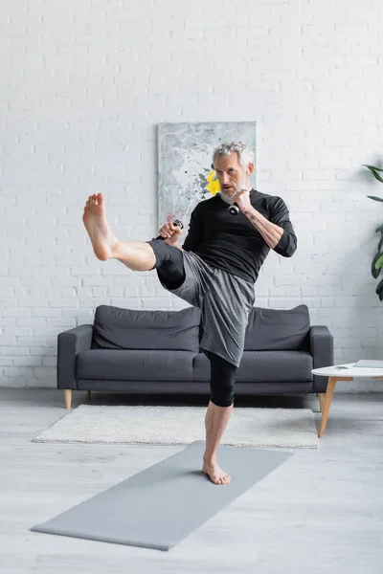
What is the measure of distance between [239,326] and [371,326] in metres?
3.04

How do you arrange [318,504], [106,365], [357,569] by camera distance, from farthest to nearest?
[106,365] > [318,504] > [357,569]

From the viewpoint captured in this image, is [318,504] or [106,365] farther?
[106,365]

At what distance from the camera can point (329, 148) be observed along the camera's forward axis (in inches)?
253

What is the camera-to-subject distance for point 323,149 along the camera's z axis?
6441mm

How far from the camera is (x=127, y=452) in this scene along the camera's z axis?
4457 millimetres

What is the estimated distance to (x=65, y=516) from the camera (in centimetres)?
328

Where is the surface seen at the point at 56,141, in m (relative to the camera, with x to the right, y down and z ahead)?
(-1.10, -1.20, 6.61)

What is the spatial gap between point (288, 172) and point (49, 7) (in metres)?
2.38

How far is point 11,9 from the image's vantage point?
6605 mm

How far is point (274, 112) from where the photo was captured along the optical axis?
6.45 meters

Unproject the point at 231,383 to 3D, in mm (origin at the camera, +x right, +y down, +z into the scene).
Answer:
(184, 446, 3732)

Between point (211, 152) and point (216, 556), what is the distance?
4.15 m

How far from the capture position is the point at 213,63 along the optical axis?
21.2 feet

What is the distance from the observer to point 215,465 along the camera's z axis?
3836 mm

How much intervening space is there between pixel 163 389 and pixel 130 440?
1093mm

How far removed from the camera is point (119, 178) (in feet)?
21.6

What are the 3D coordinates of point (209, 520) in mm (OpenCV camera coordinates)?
(71, 938, 3223)

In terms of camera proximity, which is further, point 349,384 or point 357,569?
point 349,384

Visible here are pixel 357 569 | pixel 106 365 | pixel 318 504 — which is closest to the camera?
pixel 357 569

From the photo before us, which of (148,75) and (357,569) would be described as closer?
(357,569)

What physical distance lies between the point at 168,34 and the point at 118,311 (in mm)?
2271

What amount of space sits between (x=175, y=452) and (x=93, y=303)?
2454mm
